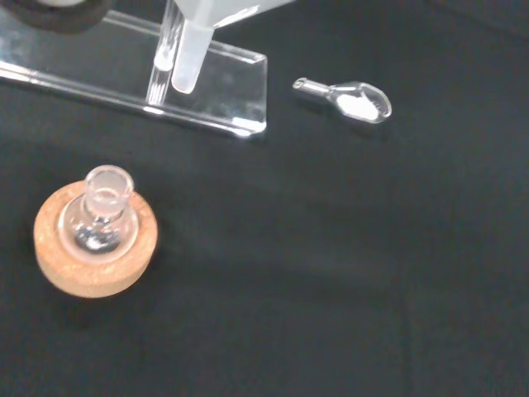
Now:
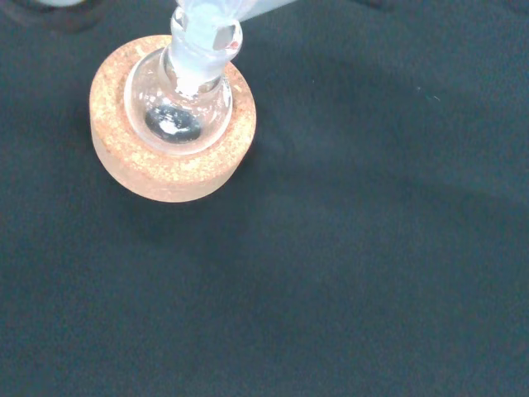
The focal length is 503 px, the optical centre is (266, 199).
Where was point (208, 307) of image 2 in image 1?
[123, 373]
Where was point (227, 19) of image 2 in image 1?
[121, 183]
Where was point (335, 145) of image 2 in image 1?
[222, 244]
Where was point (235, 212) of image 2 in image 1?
[145, 301]
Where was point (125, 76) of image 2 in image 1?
[59, 212]
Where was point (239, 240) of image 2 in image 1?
[147, 321]
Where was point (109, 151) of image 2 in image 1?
[47, 265]
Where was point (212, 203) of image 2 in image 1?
[126, 295]
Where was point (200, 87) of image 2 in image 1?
[108, 218]
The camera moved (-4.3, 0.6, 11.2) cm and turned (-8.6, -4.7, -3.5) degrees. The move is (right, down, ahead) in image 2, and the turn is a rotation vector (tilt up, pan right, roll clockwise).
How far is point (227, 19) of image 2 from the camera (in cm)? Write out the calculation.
Same point in image 1: (121, 183)
Lens distortion: small
With the camera's turn undone = (121, 183) rotated by (8.6, 4.7, 3.5) degrees = (166, 100)
Disparity in y = 100 - 19 = 81 px
Pixels from centre = 100 - 199 = -99 px
Depth = (focal length * move down - pixels from centre * move ahead) / disparity = (503 * 0.6 - (-99) * 11.2) / 81 = (301.8 - (-1108.8)) / 81 = 1410.6 / 81 = 17.4 cm
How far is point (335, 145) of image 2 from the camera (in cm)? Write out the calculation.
Same point in image 1: (222, 244)
Lens distortion: small
With the camera's turn undone = (222, 244) rotated by (8.6, 4.7, 3.5) degrees = (263, 167)
Disparity in x = 263 - 335 = -72 px
Pixels from centre = 263 - 266 = -3 px
Depth = (focal length * move right - pixels from centre * move ahead) / disparity = (503 * (-4.3) - (-3) * 11.2) / (-72) = (-2162.9 - (-33.6)) / (-72) = -2129.3 / (-72) = 29.6 cm
